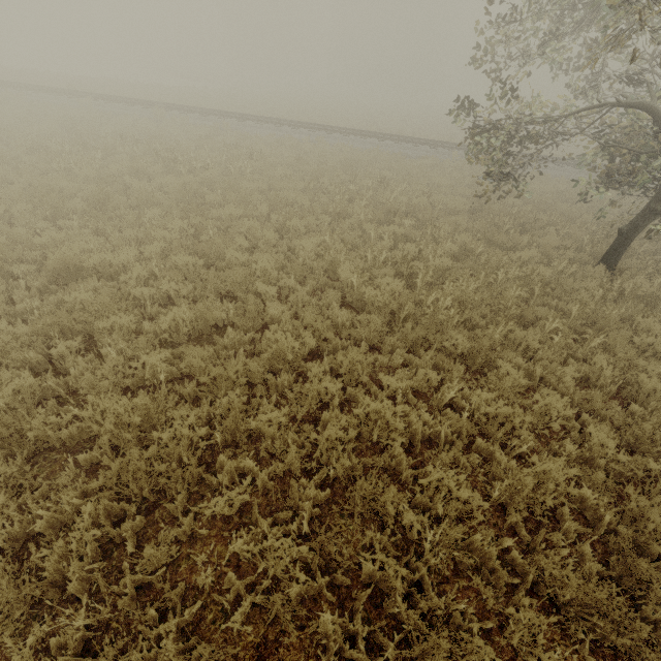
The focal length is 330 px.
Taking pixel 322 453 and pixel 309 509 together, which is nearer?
pixel 309 509

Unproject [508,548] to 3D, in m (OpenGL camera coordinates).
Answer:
(2.00, -2.46, -3.72)

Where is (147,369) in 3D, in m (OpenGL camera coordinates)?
(-2.61, -0.55, -4.70)

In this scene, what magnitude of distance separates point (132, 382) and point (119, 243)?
13.8 feet

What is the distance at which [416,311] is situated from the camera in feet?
20.7

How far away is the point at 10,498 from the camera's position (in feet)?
11.3

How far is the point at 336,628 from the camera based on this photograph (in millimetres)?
2758

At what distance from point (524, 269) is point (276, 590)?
319 inches

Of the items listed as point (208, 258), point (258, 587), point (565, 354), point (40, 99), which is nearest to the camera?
point (258, 587)

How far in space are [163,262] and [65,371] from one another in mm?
3222

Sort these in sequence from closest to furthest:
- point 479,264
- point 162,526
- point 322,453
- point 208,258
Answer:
point 162,526 → point 322,453 → point 208,258 → point 479,264

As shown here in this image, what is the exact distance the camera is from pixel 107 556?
3.29m

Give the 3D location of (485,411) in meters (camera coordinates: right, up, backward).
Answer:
(2.18, -1.14, -4.64)

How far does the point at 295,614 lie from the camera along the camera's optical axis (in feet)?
9.61

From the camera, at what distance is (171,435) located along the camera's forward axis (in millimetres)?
3783

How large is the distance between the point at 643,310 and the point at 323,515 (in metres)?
8.87

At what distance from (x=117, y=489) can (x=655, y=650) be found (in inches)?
209

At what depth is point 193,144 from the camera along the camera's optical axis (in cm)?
1498

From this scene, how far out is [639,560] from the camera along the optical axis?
3336mm

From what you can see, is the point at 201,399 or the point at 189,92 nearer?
the point at 201,399

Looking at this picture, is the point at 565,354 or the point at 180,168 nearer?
the point at 565,354

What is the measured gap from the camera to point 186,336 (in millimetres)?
5785

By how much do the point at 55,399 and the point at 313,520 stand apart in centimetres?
395
